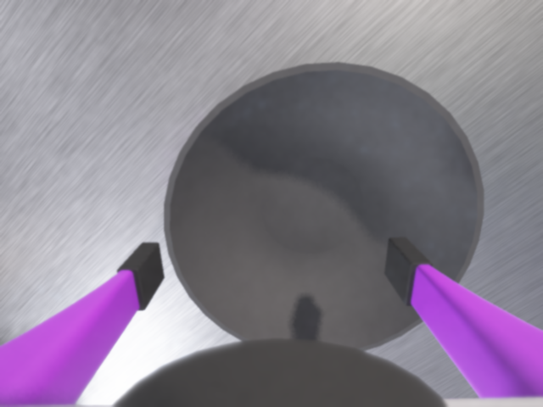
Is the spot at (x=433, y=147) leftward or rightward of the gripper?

right

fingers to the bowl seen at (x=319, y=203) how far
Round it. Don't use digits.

six centimetres

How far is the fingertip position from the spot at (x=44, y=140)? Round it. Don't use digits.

sixteen centimetres

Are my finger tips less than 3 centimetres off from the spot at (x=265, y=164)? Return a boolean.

false

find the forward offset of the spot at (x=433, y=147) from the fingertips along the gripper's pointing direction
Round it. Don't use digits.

three centimetres

